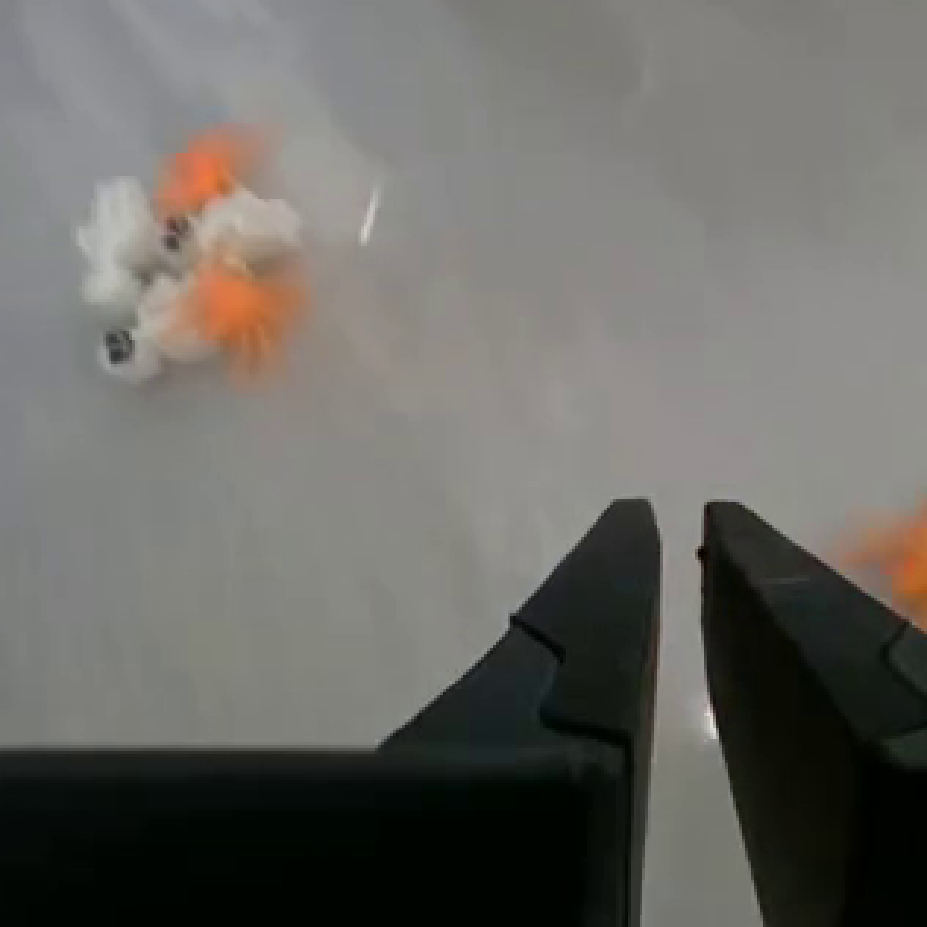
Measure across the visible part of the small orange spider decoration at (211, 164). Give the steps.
Physical size ~ 3.0 cm
Endpoints: (162, 214), (247, 129)
Size in pixels = sqrt((247 - 162)**2 + (214 - 129)**2) = 120 px
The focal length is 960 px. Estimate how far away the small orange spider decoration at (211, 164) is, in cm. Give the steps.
Distance = focal length * physical size / size in pixels = 960 * 3.0 / 120 = 24.0 cm
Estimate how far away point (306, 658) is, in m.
0.188
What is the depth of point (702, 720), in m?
0.161
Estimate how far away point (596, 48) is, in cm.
21.2
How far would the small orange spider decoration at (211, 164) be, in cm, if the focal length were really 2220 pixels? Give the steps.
Distance = focal length * physical size / size in pixels = 2220 * 3.0 / 120 = 55.5 cm
